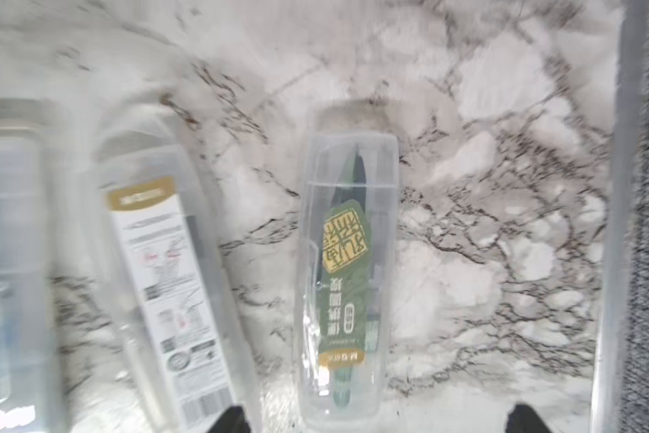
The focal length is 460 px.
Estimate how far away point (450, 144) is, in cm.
22.6
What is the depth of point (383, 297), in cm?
22.5
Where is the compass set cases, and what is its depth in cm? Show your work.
Location: (351, 277)
Edges: (337, 430), (352, 131)
Size in pixels = √((352 − 337)² + (430 − 131)²) = 299 px
True size ≈ 13.6 cm
Distance = focal length × true size / size in pixels = 460 × 13.6 / 299 = 20.9 cm
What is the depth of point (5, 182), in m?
0.170
